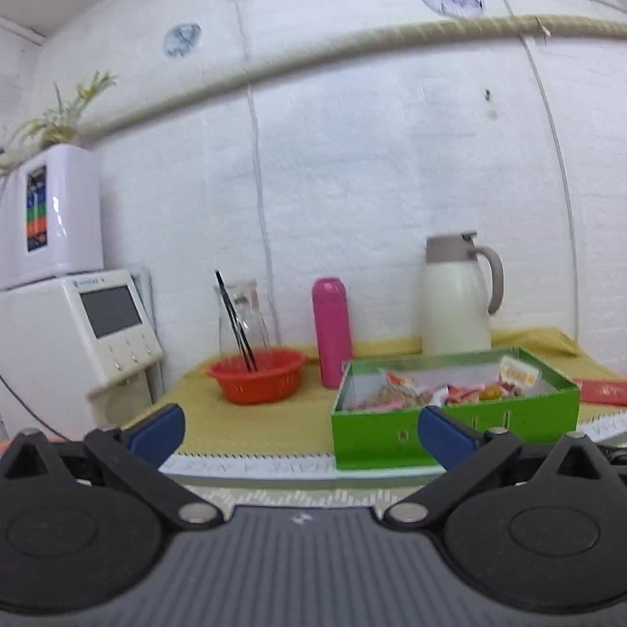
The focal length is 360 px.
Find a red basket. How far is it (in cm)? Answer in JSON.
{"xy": [279, 382], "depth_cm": 59.9}
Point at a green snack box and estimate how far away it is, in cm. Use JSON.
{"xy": [367, 438], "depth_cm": 35.3}
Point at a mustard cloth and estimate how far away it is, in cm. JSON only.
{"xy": [294, 425], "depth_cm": 50.2}
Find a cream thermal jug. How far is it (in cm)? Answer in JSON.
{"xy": [458, 307], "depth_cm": 56.8}
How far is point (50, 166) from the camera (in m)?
0.556
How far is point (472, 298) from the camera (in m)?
0.563
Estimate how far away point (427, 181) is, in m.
0.658
